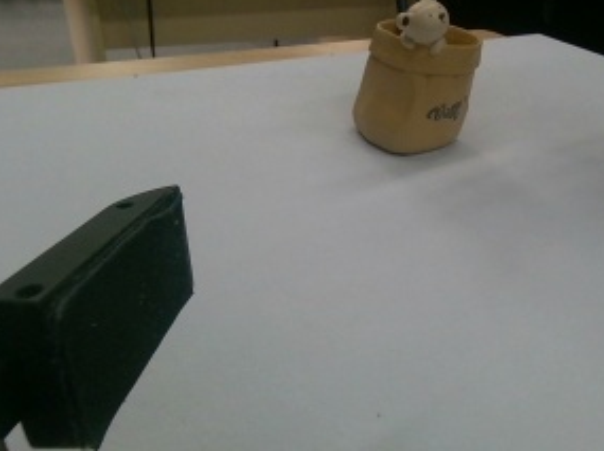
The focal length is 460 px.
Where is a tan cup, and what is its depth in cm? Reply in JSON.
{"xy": [410, 106], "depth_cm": 30.4}
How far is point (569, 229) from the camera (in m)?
0.27
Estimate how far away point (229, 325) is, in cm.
18.5
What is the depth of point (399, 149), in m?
0.32
